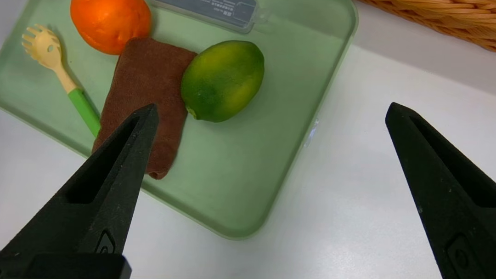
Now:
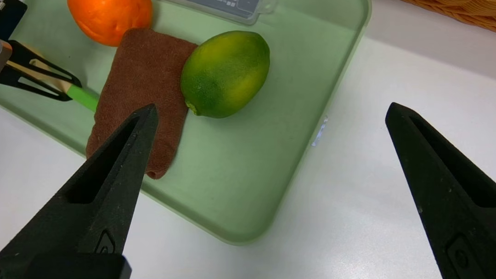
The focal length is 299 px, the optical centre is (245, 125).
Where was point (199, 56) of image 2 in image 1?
[199, 65]
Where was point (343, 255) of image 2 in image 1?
[332, 247]
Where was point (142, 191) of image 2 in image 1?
[144, 191]
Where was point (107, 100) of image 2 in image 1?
[112, 107]
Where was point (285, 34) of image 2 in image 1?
[278, 42]
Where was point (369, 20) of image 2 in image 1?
[356, 30]
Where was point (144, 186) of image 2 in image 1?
[146, 186]
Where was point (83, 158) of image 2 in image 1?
[85, 159]
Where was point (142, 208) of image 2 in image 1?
[143, 208]
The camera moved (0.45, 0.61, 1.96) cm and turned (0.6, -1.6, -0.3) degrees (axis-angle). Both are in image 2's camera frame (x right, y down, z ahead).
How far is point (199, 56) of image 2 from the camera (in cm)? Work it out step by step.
In image 1: (199, 65)
Lens distortion: small
Corrected for the turn = (199, 65) rotated by (-0.6, 1.6, 0.3) degrees = (208, 68)
Disparity in y = 68 - 56 = 12 px
Pixels from centre = 68 - 125 = -57 px
Depth = (focal length · move down - pixels from centre · move ahead) / disparity = (299 · 0.61 - (-57) · 1.96) / 12 = (182.39 - (-111.72)) / 12 = 294.11 / 12 = 24.5 cm
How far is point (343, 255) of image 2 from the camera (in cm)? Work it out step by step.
In image 1: (332, 247)
Lens distortion: small
Corrected for the turn = (332, 247) rotated by (-0.6, 1.6, 0.3) degrees = (341, 252)
Disparity in y = 252 - 255 = -3 px, too small to triangulate
Depth by eye ≈ 25.2 cm
